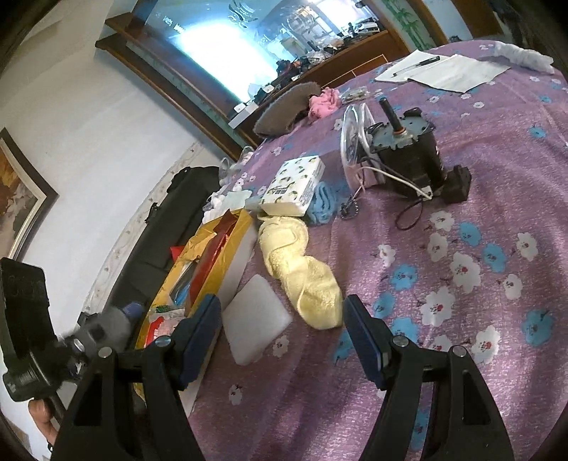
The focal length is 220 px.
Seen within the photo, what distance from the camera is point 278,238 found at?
20.0 centimetres

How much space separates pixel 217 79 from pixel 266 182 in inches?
58.05

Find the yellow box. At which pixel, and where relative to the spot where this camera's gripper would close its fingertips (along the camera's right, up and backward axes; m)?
[227,255], offset (-0.067, 0.017, -0.133)

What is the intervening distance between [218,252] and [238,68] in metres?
1.776

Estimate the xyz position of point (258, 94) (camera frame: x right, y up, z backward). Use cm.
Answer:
(-14.1, 90.2, -113.9)

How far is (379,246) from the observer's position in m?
0.158

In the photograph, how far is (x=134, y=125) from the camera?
1.269 metres

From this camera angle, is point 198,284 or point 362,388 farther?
point 198,284

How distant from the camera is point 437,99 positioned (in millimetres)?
212

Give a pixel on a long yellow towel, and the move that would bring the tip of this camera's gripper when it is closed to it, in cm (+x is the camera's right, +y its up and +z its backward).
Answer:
(302, 273), offset (1.7, 0.8, -5.7)

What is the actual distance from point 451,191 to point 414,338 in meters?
0.109

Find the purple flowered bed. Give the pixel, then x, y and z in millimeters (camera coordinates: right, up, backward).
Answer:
(462,227), at (127, 9, -115)

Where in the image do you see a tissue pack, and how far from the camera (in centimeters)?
[295, 188], 21.6 centimeters

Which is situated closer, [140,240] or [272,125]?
[272,125]

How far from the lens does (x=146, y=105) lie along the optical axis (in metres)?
1.333

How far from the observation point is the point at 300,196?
209 millimetres

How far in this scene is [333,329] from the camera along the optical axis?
0.145m

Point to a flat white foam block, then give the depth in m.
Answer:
(257, 319), 0.193 m

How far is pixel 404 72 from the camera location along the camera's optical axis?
329 mm

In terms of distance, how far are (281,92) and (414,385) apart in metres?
1.347

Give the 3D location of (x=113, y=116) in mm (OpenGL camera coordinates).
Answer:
(-1323, 967, -1121)

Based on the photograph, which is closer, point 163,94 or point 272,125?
point 272,125
